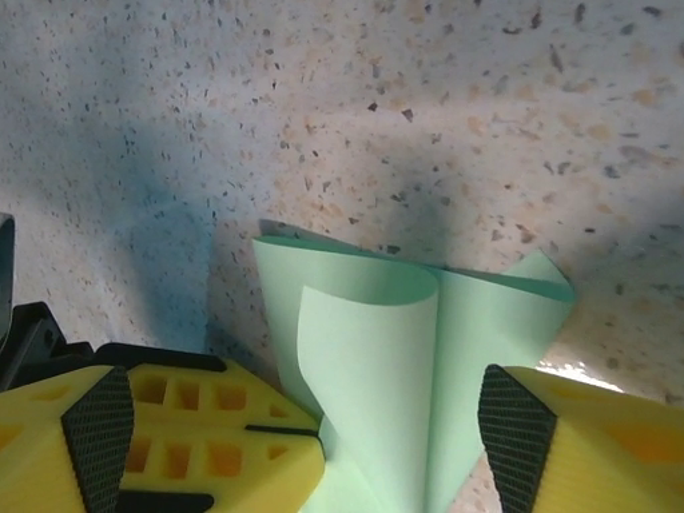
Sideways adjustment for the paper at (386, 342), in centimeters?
right by 1.7

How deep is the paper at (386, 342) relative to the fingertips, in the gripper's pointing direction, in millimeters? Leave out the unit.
17

